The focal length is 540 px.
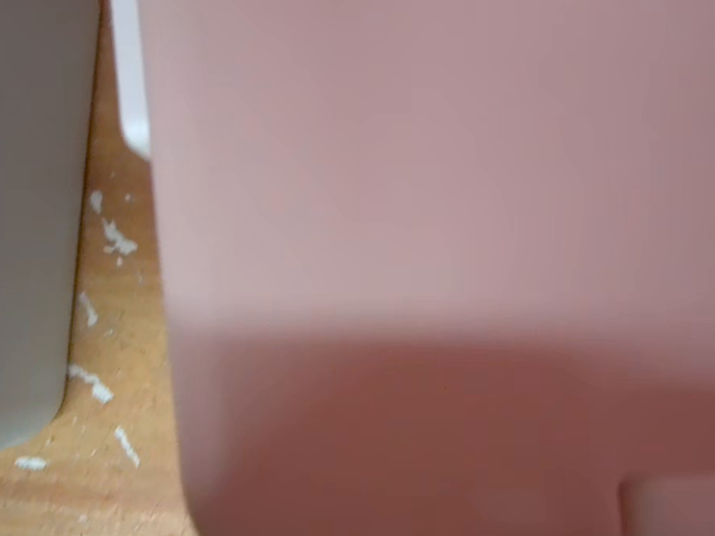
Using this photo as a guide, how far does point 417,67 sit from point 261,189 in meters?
0.027

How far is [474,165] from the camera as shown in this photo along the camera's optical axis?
3.01 inches

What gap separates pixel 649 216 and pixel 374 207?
0.039 metres

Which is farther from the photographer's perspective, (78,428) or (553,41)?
(78,428)

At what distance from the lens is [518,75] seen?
77 mm

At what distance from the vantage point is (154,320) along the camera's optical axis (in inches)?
9.74

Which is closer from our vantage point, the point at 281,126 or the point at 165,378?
the point at 281,126

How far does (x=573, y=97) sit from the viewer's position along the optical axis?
0.252ft

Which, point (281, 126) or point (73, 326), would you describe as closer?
point (281, 126)

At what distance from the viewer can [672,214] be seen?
75mm

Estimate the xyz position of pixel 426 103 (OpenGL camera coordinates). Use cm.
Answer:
(1.0, 2.2, -7.7)

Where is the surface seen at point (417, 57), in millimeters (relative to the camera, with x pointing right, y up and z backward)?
(9, 28, -77)

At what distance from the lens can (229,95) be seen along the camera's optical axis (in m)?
0.078

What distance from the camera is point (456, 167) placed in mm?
77

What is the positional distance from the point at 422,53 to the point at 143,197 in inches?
8.10

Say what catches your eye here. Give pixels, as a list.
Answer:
- white latch (130,41)

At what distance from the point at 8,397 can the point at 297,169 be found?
0.194 m

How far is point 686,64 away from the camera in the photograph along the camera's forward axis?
0.251ft
